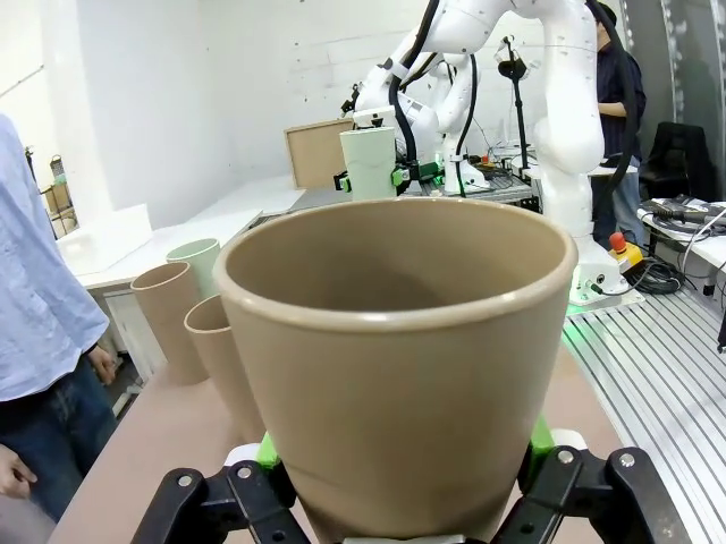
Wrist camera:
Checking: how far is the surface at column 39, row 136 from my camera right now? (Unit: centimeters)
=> 208 cm
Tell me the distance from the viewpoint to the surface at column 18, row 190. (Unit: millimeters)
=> 564 mm
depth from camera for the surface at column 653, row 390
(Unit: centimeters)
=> 54 cm
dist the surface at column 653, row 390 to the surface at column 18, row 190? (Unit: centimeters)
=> 118 cm
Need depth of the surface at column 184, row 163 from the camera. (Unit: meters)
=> 2.45 m
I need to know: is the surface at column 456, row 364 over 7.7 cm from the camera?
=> no
